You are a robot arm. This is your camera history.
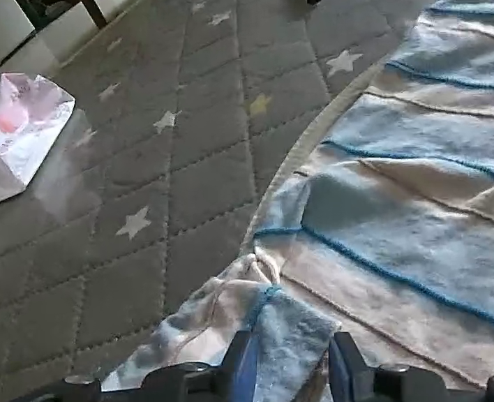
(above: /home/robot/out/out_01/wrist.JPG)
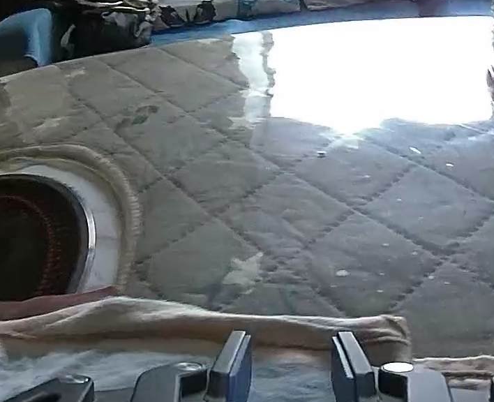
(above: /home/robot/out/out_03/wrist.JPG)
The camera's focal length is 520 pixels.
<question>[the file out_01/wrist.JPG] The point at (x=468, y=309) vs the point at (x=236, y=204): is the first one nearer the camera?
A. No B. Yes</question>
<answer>B. Yes</answer>
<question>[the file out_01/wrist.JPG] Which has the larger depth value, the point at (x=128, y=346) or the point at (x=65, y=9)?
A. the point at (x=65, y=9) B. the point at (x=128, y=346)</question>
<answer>A. the point at (x=65, y=9)</answer>
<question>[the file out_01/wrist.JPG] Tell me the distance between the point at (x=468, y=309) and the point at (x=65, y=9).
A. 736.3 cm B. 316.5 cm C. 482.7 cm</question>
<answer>C. 482.7 cm</answer>
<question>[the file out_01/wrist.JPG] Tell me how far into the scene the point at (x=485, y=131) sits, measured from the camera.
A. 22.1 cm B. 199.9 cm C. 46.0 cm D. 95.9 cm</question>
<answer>A. 22.1 cm</answer>
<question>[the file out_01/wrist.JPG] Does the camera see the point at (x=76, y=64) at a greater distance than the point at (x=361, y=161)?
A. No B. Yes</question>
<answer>B. Yes</answer>
